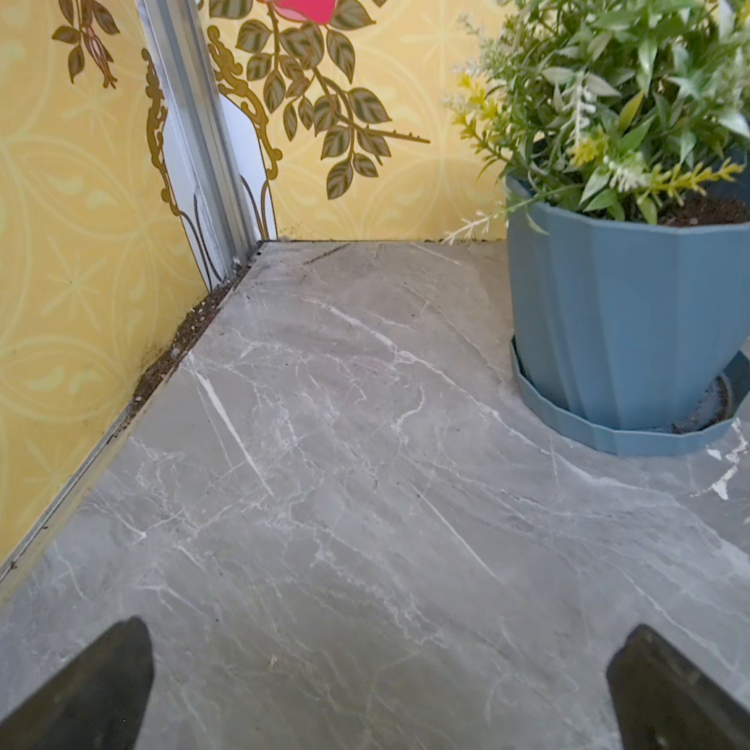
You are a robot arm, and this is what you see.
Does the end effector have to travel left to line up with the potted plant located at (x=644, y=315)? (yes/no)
no
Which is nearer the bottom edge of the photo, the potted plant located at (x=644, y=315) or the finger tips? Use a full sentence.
The finger tips are closer to the bottom edge than the potted plant located at (x=644, y=315).
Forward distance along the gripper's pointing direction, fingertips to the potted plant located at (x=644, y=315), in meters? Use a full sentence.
Moving straight along its axis, the tool tip reaches the level of the potted plant located at (x=644, y=315) after 0.136 m.
